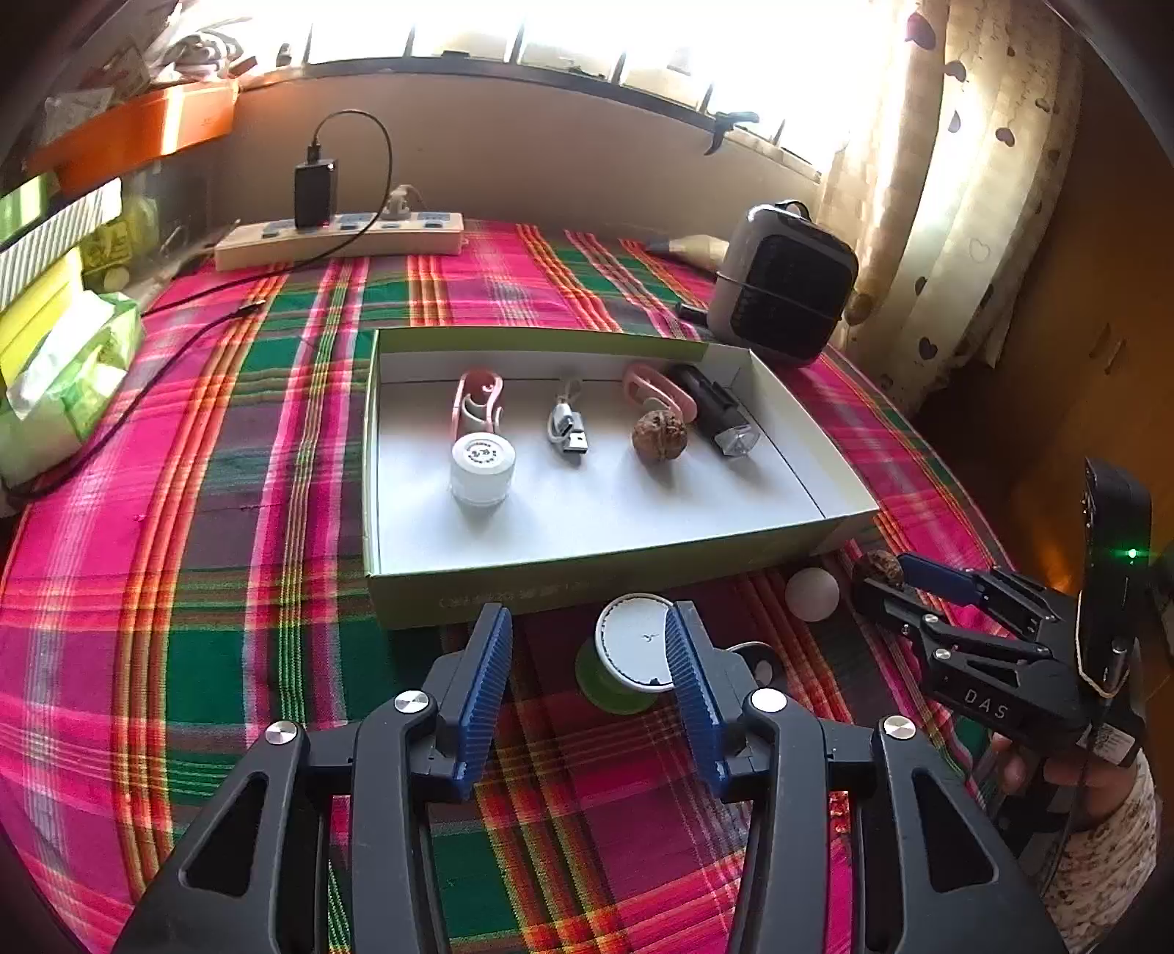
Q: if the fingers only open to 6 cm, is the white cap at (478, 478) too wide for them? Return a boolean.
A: false
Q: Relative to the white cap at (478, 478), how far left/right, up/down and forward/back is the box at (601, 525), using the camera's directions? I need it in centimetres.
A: 4.9 right, 1.9 down and 2.3 forward
